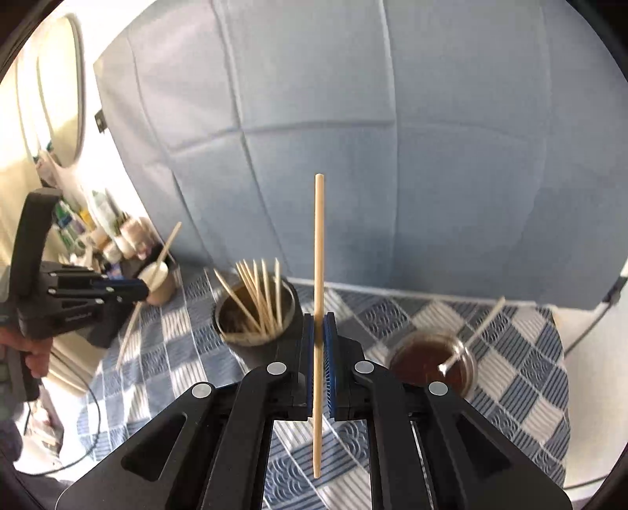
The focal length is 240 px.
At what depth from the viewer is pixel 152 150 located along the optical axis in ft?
1.185

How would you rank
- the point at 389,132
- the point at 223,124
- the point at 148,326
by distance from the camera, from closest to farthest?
the point at 389,132 → the point at 223,124 → the point at 148,326

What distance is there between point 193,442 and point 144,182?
0.573 m

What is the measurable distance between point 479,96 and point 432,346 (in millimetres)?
362

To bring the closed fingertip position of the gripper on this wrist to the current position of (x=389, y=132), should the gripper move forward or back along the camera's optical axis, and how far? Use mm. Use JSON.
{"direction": "forward", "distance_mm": 119}

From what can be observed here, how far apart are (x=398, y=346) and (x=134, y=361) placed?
536 millimetres

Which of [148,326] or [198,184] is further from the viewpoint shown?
[148,326]

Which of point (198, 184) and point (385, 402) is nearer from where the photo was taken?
point (385, 402)

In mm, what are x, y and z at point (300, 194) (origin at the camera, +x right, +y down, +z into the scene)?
(-19, -99, 349)

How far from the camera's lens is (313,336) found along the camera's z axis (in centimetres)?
10.4

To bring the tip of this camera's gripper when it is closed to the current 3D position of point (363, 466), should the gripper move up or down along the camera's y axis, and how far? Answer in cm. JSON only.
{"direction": "down", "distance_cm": 24.6}

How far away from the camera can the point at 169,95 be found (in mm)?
271

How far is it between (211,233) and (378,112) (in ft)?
1.313

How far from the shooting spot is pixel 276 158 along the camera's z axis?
1.038 feet

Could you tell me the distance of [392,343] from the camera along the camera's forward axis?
14.83 inches

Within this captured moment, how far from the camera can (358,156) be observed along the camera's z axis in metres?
0.282

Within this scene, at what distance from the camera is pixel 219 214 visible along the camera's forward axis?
0.430 m

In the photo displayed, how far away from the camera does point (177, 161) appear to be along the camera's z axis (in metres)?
0.365

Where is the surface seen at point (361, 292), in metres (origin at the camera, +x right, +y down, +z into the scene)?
(0.093, 0.061, 0.461)

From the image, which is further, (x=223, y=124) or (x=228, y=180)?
(x=228, y=180)

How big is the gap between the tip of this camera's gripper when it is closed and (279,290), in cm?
17.6

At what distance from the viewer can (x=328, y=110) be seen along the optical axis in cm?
25.0

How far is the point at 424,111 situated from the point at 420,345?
333mm

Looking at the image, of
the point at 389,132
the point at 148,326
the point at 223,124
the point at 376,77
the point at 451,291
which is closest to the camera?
the point at 376,77

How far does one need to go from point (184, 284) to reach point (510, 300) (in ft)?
2.452

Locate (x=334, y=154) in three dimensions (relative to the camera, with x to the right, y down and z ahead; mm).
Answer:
(26, -138, 290)

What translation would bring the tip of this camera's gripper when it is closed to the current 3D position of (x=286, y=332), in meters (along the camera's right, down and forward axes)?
(-0.030, 0.038, 0.119)
